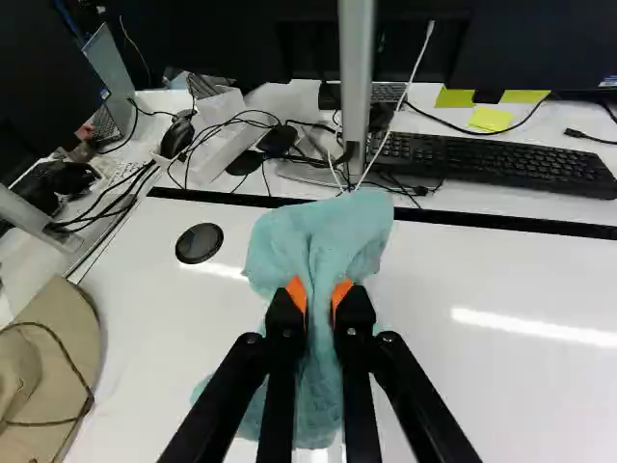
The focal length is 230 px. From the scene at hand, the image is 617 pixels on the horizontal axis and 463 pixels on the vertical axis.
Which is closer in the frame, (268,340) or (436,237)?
(268,340)

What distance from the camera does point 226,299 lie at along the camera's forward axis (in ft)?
1.19

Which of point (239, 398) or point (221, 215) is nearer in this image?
point (239, 398)

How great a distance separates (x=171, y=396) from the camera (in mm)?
294

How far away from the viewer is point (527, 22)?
288 millimetres

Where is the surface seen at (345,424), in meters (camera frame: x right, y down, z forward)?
(0.011, 0.070, 0.086)

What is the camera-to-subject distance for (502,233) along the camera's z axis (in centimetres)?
37.7

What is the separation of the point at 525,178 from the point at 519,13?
0.24 m

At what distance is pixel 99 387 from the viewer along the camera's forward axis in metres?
0.31

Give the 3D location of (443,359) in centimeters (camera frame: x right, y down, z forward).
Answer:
(16.1, 15.2, 28.9)

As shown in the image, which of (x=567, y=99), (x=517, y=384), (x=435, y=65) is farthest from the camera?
(x=567, y=99)

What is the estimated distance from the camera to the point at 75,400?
0.918 feet

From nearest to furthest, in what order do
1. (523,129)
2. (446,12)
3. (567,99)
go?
(446,12)
(523,129)
(567,99)

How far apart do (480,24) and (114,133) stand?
982 millimetres

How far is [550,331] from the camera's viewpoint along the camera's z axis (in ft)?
0.96

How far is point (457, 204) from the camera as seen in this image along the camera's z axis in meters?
0.41

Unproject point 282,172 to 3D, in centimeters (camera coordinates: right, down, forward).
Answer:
(-7.3, -14.5, 49.2)

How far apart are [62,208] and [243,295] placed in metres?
0.60

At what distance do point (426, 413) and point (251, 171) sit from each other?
1.680 ft

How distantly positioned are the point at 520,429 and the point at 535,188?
0.39 meters

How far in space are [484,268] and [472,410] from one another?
0.633ft

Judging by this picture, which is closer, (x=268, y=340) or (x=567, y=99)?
(x=268, y=340)

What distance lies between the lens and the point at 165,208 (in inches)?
19.01
